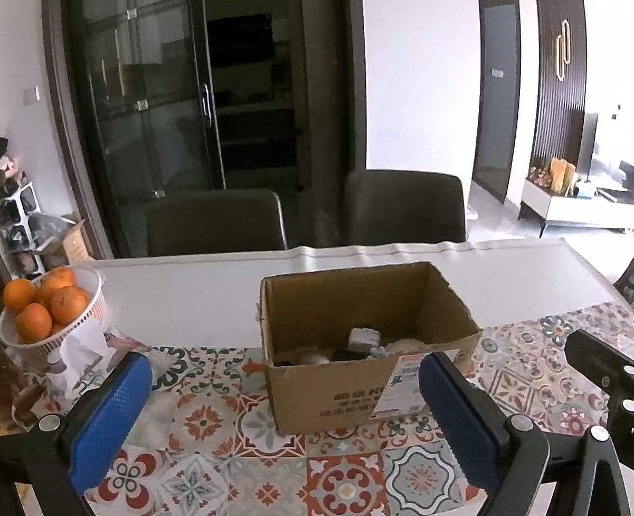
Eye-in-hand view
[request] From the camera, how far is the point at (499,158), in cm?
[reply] Maybe 328 cm.
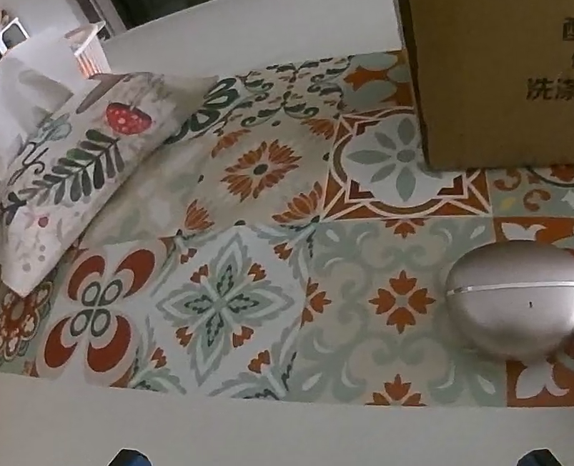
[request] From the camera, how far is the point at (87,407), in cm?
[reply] Maybe 22 cm.
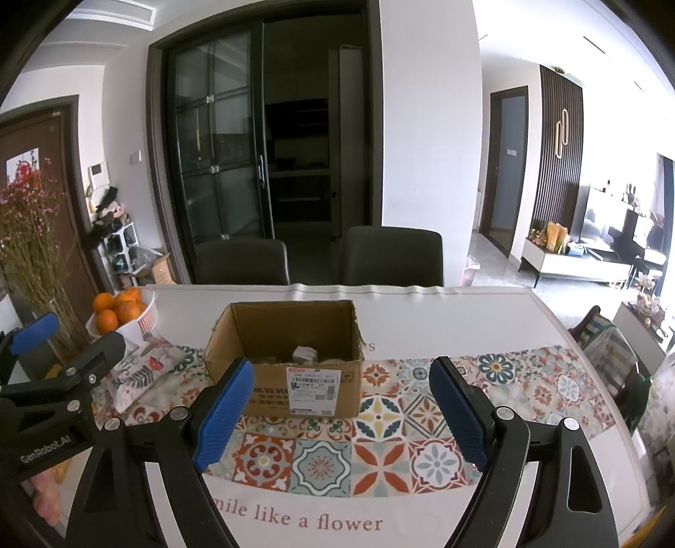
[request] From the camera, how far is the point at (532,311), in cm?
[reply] Maybe 65 cm.
